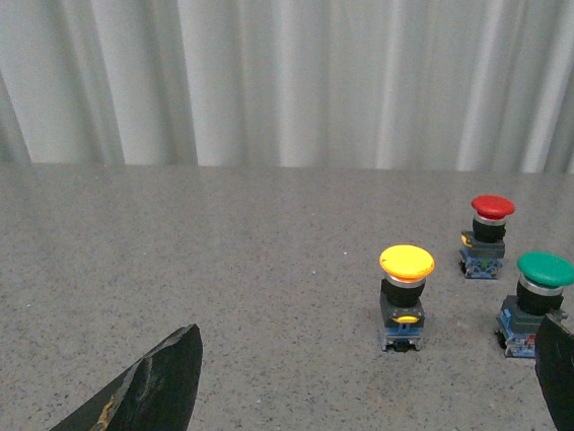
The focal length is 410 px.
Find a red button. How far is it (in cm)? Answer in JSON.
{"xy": [492, 207], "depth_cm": 36.4}
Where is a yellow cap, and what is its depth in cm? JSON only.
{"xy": [407, 263], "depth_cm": 28.2}
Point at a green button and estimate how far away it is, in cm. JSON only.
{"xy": [546, 269], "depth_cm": 26.9}
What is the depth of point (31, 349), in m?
0.310
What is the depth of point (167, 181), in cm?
64.5
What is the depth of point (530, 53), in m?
0.617
